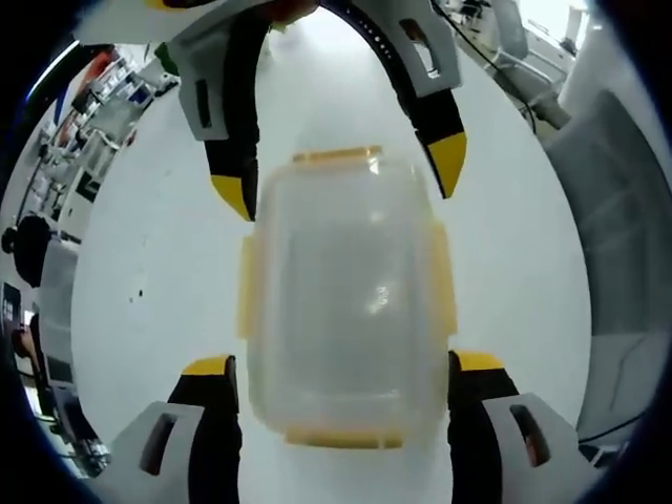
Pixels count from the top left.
[request] Work out which of the point at (207, 213) and the point at (261, 74) is closer to the camera.
[reply] Comparing the point at (207, 213) and the point at (261, 74), the smaller distance from the camera belongs to the point at (207, 213).
[request] Work out how far the point at (422, 203) is from the camera's viewpoint.
[reply] Measured from the camera, the point at (422, 203) is 19.5 cm away.
[request] The point at (245, 351) — depth?
[reply] From the lens, the point at (245, 351) is about 17.5 cm away.
[request] What's the z-distance of the point at (397, 216) from the camera?
[reply] The point at (397, 216) has a depth from the camera of 19.1 cm.
